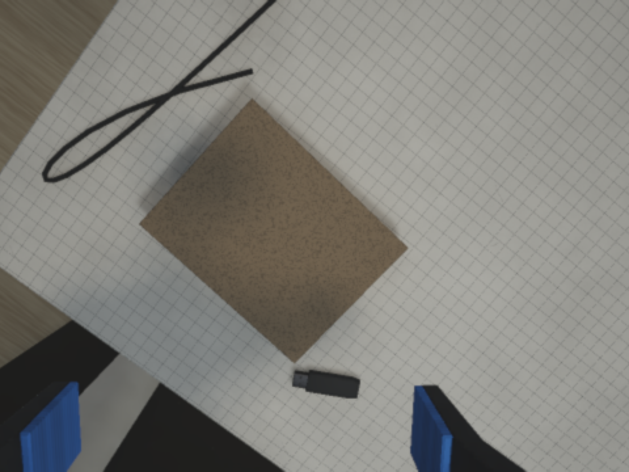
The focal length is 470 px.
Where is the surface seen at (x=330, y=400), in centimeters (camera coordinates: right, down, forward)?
(1.3, 13.4, 38.7)

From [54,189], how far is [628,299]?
457mm

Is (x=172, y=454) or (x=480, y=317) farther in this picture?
(x=172, y=454)

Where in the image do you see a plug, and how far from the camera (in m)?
[326, 383], 0.376 m

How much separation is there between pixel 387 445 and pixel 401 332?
9.7 centimetres

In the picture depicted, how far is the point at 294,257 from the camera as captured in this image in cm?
34.1

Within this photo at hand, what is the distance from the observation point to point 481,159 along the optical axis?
0.365 metres

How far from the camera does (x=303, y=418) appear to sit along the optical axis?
388mm

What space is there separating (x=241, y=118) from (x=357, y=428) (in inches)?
10.33

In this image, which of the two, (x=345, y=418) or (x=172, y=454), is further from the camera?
(x=172, y=454)

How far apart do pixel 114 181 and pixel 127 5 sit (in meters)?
0.128

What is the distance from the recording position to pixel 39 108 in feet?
3.959

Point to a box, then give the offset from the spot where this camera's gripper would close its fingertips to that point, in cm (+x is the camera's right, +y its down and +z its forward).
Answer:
(273,232), offset (-1.1, -5.3, 20.6)

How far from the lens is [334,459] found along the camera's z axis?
1.294 ft

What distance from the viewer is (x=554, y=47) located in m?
0.356

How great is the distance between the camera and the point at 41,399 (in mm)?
118

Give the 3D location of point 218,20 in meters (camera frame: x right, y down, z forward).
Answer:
(-0.071, -0.158, 0.343)

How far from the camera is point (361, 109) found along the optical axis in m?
0.356
